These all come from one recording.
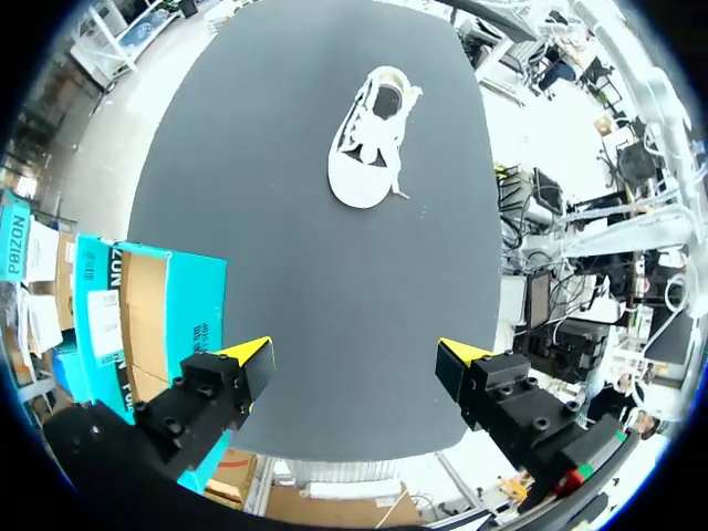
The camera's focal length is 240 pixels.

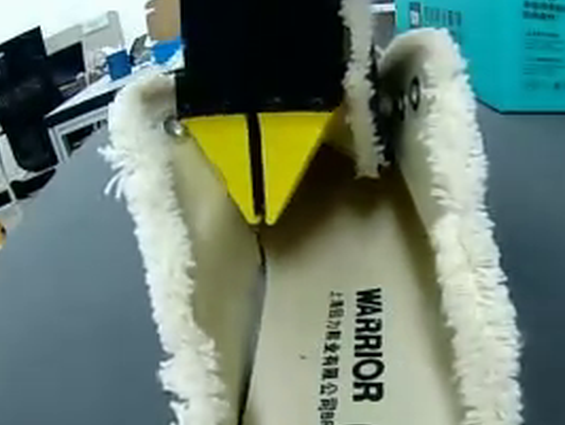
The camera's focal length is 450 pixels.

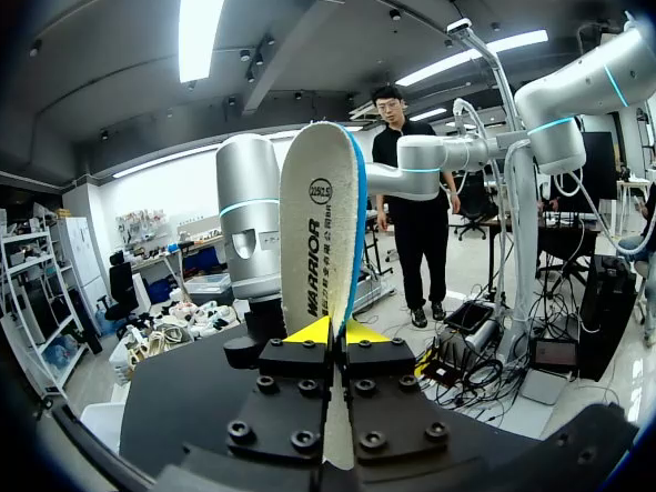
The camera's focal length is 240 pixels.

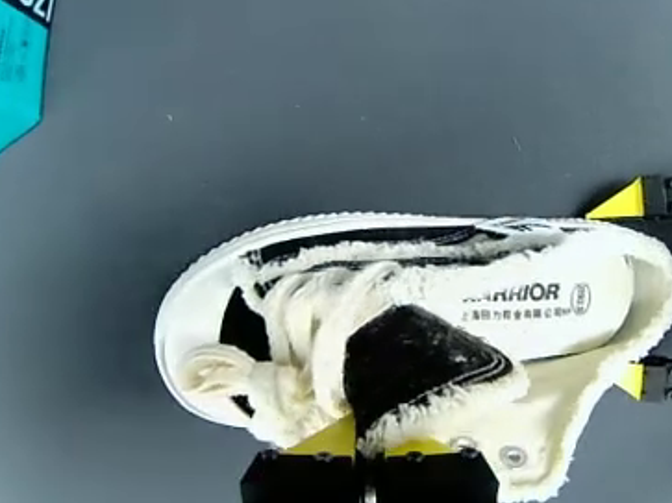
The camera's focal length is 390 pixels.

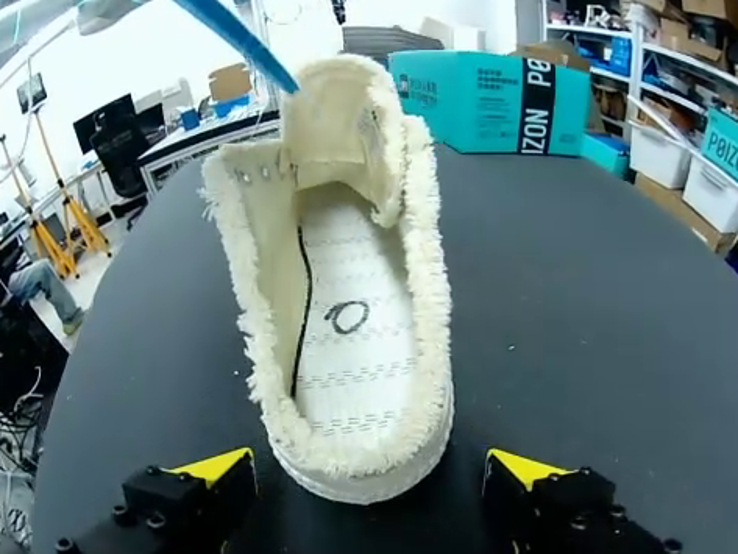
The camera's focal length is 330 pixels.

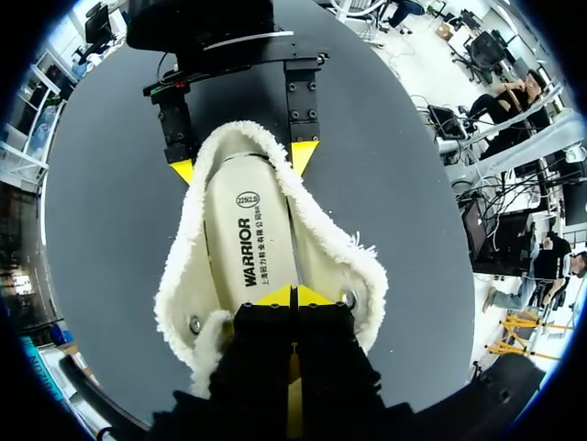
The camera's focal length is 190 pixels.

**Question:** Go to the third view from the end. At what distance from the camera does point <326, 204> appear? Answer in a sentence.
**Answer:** By my estimate, point <326, 204> is 20.2 cm from the camera.

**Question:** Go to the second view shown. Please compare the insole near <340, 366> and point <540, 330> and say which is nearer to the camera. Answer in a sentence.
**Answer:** Out of the insole near <340, 366> and point <540, 330>, closest to the camera is the insole near <340, 366>.

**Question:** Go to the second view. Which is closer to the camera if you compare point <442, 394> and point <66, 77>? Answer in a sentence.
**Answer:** Looking at point <442, 394> and point <66, 77>, the camera sits closer to point <442, 394>.

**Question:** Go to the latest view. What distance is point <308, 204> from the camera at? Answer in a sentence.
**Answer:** The range from the camera to point <308, 204> is 10.9 cm.

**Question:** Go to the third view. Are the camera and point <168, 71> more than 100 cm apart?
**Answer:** Yes

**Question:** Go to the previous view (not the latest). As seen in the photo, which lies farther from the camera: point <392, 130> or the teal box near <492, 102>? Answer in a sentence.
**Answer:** Ranking point <392, 130> and the teal box near <492, 102> by depth, the farther comes out as the teal box near <492, 102>.

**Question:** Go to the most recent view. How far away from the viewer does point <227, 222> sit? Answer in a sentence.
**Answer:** Along the camera's viewing axis, point <227, 222> is 13.3 cm out.

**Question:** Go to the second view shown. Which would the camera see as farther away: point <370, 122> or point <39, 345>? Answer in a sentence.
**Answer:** Comparing point <39, 345> and point <370, 122>, the more distant object is point <39, 345>.

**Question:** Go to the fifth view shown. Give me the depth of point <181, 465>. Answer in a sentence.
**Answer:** From where the picture was taken, point <181, 465> is about 11.9 cm away.

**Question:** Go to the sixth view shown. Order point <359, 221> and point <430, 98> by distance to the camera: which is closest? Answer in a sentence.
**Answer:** Of point <359, 221> and point <430, 98>, the camera is closer to point <359, 221>.

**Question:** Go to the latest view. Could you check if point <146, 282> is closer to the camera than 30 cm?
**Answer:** Yes

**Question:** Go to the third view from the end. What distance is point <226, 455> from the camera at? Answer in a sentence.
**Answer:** Point <226, 455> lies at roughly 21.0 cm from the camera.

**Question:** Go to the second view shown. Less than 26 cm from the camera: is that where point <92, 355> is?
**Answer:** Yes

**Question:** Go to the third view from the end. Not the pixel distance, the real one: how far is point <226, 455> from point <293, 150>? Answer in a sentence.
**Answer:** The vector from point <226, 455> to point <293, 150> has a length of 18.4 cm.

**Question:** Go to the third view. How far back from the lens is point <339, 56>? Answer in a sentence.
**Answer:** Point <339, 56> lies at roughly 309.7 cm from the camera.

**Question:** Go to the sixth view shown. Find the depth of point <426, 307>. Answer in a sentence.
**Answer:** The camera's distance to point <426, 307> comes out to 16.7 cm.

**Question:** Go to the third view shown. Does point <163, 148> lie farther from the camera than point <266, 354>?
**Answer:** Yes

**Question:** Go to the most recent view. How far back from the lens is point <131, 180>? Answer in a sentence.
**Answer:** The estimated depth of point <131, 180> from the camera is 15.3 cm.

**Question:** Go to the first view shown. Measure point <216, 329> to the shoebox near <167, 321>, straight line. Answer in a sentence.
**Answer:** Going straight from point <216, 329> to the shoebox near <167, 321> covers 12.5 cm.

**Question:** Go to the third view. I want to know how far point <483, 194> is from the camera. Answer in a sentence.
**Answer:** Point <483, 194> appears at a camera distance of 288.9 cm.

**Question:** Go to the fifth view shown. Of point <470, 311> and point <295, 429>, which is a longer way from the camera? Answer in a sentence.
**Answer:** Ranking point <470, 311> and point <295, 429> by depth, the farther comes out as point <470, 311>.

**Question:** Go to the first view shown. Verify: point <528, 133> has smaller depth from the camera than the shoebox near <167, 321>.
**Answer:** No

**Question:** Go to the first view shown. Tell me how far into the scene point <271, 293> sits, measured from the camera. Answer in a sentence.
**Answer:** In camera coordinates, point <271, 293> has a depth of 31.3 cm.

